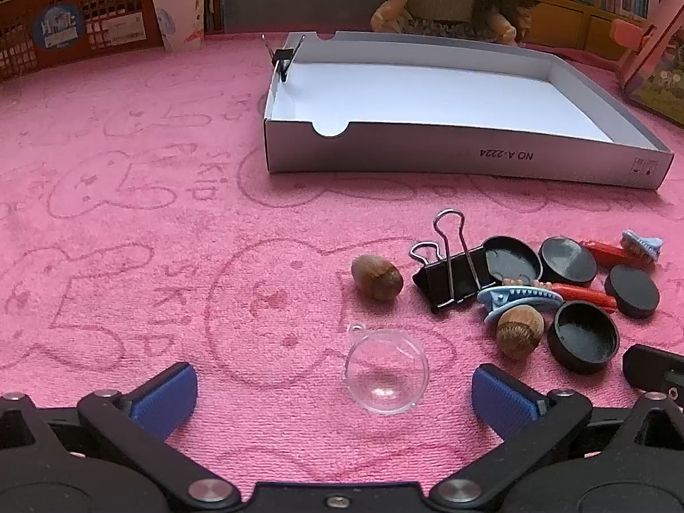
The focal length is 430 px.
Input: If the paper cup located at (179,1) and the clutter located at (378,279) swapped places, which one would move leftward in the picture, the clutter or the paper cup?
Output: the clutter
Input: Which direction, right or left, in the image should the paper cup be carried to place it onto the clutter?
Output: right
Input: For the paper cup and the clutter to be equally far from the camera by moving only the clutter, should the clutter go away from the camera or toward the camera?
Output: away from the camera
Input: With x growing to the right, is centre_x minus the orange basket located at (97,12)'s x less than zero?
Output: no
